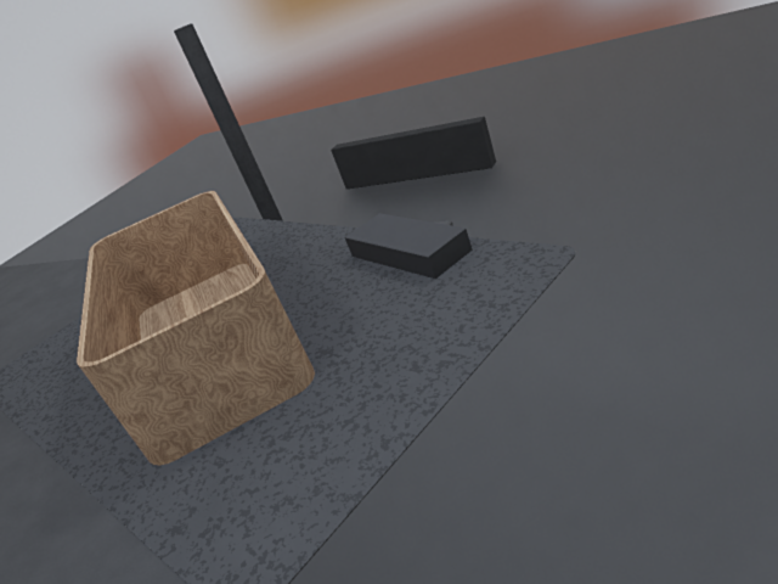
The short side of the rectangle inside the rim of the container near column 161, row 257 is 0.123 m.
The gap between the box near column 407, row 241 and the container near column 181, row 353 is 0.087 m.
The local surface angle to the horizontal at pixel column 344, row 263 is 0°.
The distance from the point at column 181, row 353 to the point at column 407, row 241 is 0.223 m.
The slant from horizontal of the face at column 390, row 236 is 0°.
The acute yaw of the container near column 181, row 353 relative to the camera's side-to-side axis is 67°.
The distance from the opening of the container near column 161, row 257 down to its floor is 0.086 m.
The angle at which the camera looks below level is 29°.
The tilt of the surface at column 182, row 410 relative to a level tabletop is 90°.
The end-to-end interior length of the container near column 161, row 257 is 0.268 m.
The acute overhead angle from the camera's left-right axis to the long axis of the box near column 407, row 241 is 49°.
